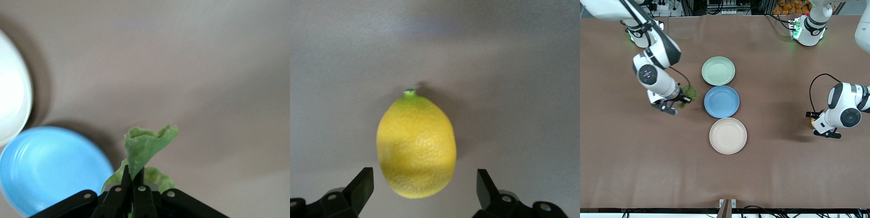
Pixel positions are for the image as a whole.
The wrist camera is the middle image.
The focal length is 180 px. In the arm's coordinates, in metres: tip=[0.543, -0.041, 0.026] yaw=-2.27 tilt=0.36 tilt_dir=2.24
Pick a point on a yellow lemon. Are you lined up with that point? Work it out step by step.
Yellow lemon: pixel (416, 145)
Spot straight below the gripper: (426, 171)
Offset right in the image: about 0.001 m
Offset up in the image: about 0.058 m
Image right, in the arm's axes = (cos(yaw), sin(yaw)) = (cos(-2.27), sin(-2.27)) = (-0.644, -0.765)
Image up, in the arm's axes = (-sin(yaw), cos(yaw)) = (0.765, -0.644)
Move = offset right * image right + offset up * image up = 0.001 * (-0.644, -0.765) + 0.058 * (0.765, -0.644) = (0.044, -0.038) m
New position = tip + move = (0.543, -0.041) + (0.044, -0.038) = (0.587, -0.079) m
Length of the move = sqrt(0.044^2 + (-0.038)^2) = 0.058 m
Lined up (within 0.02 m)? 0.058 >= 0.02, so no
